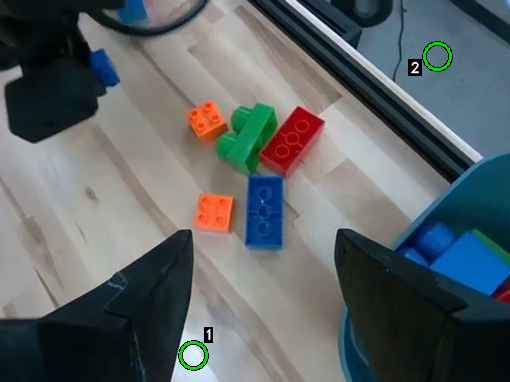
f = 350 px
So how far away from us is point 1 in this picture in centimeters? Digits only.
29.4
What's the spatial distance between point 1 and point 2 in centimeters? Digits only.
143.8
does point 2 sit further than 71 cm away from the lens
Yes.
